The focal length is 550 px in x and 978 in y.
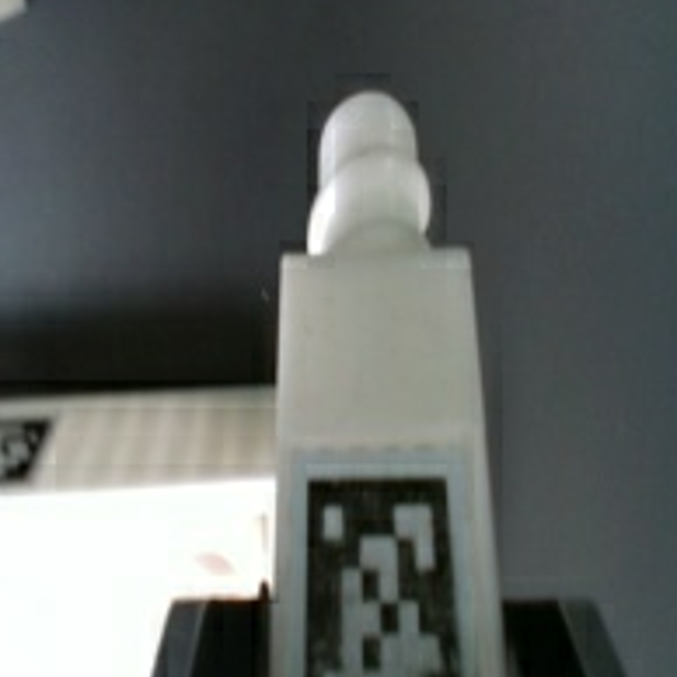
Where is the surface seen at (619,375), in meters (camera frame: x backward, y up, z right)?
(-0.190, -0.007, 0.097)

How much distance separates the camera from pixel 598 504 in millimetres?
203

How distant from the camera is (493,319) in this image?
18.1 cm

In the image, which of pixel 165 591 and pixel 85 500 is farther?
pixel 165 591

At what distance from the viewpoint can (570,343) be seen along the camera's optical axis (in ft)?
0.607

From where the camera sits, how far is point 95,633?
0.196 meters

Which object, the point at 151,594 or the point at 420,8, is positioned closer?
the point at 420,8

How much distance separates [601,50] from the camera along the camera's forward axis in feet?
0.533

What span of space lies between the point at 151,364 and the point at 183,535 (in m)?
0.036

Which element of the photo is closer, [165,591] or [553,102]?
[553,102]

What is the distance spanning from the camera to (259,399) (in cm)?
17.4

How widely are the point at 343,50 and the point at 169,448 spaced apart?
3.19 inches

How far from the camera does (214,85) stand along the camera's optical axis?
0.510 ft

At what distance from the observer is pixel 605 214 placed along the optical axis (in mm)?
175

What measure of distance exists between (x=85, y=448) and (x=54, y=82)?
5.8 centimetres

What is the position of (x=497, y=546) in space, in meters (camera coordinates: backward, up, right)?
(-0.203, -0.043, 0.059)

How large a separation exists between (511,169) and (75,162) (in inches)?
5.03

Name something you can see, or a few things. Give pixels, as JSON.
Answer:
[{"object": "held leg", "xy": [382, 417]}]
